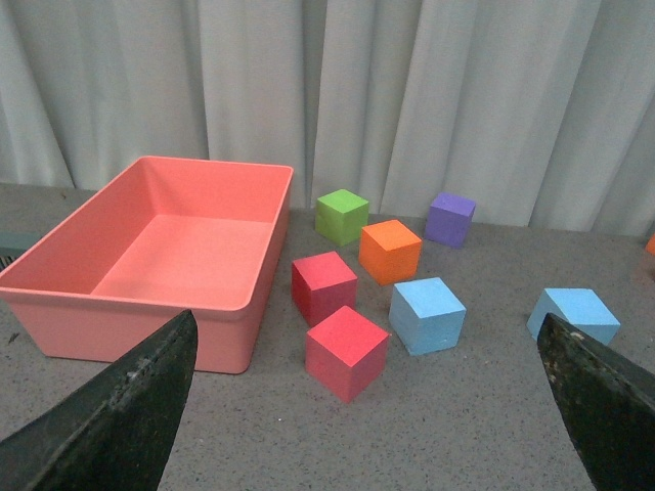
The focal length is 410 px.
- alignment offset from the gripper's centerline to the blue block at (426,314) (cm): 9.5 right and 20.6 down
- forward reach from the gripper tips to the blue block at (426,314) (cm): 26.1
